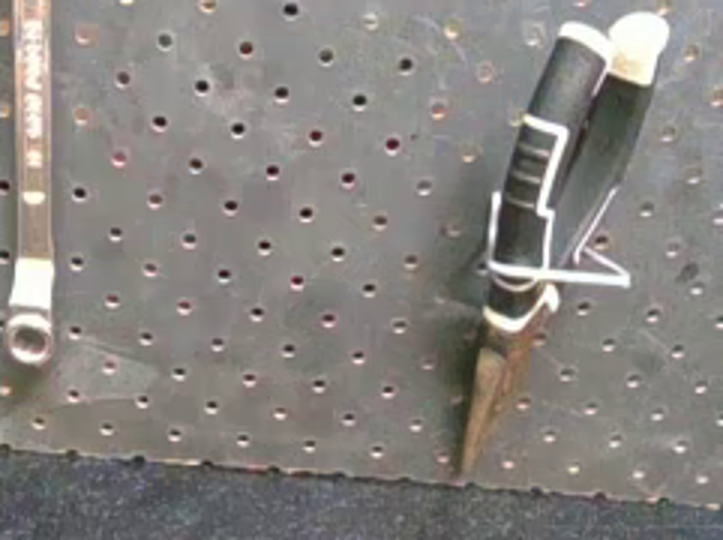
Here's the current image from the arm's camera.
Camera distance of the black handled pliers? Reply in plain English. Looking through the camera, the black handled pliers is about 30 cm away.
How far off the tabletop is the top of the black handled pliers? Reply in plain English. Measured up from the tabletop, the highest point of the black handled pliers is at 17 cm.
